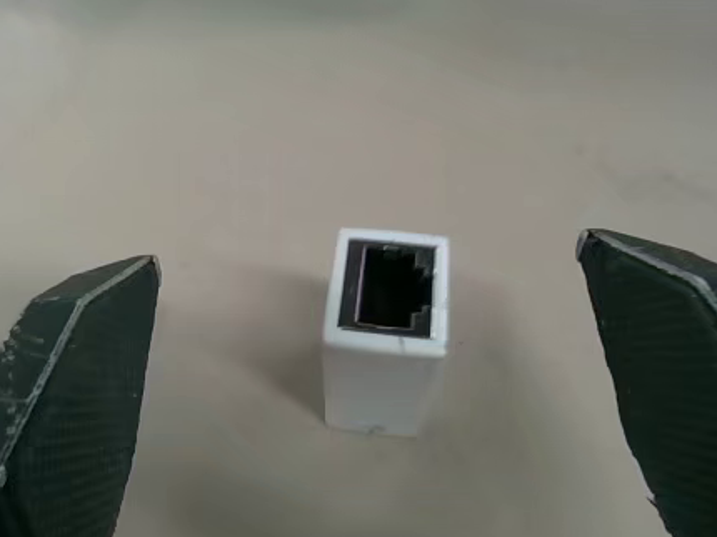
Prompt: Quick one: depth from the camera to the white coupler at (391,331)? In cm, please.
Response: 10 centimetres

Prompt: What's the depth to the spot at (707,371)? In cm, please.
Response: 7 centimetres

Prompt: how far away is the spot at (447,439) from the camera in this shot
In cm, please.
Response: 11 centimetres

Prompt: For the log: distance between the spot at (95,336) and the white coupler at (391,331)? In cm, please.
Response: 4 centimetres

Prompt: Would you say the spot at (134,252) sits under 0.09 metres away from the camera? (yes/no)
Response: No

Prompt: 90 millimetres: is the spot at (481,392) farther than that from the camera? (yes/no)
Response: Yes

